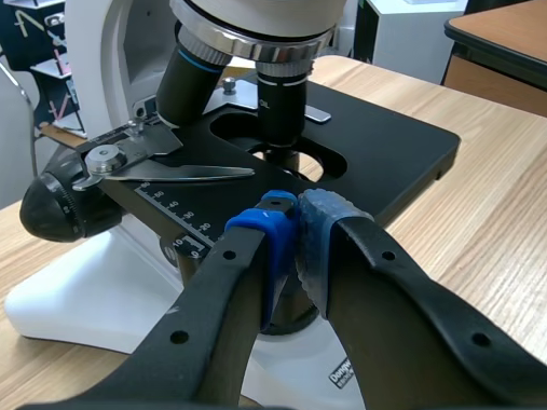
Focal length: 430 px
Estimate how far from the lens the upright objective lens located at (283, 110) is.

Maybe 0.188 m.

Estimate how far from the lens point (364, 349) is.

Maybe 0.098 m.

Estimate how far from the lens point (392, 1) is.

Maybe 1.866 m.

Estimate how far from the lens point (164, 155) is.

Maybe 0.199 m.

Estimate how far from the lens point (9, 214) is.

Maybe 0.451 m.

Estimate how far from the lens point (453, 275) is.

Maybe 0.387 m.

